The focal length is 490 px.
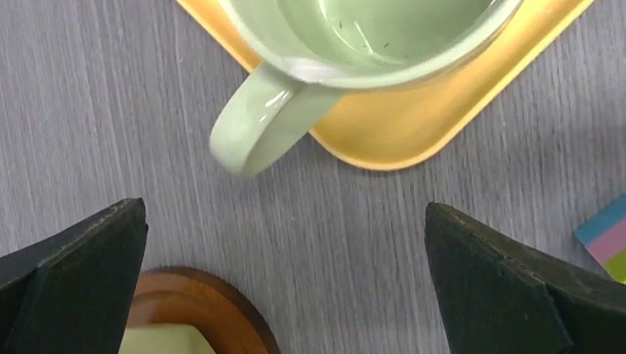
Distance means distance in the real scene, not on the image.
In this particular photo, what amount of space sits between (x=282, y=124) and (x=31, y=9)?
196 millimetres

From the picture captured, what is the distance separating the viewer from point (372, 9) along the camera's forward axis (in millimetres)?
202

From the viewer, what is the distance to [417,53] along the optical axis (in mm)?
199

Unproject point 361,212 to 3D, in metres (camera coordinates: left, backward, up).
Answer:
(-0.021, -0.219, -0.016)

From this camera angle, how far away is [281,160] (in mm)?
225

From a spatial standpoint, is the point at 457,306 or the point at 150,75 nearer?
the point at 457,306

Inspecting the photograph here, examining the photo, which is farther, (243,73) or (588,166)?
(243,73)

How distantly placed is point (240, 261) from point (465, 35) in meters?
0.16

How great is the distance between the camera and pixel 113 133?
249 millimetres

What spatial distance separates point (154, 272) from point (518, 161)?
6.91 inches

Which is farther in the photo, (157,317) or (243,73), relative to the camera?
(157,317)

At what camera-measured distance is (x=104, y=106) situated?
9.76 inches

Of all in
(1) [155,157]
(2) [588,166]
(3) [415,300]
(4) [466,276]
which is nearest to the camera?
(4) [466,276]

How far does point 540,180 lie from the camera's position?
19.7cm

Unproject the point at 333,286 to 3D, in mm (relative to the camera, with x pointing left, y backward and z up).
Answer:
(-9, -228, -50)

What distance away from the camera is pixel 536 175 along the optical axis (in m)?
0.20

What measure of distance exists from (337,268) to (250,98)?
0.371 ft

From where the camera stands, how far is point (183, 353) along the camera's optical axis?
0.692 feet

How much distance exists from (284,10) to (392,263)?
118 mm

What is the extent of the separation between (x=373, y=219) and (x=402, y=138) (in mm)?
38

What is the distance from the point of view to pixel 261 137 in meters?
0.14

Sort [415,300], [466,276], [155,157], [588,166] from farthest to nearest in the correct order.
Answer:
[155,157] > [415,300] > [588,166] > [466,276]

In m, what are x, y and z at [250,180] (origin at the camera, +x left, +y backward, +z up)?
(0.030, -0.231, -0.002)
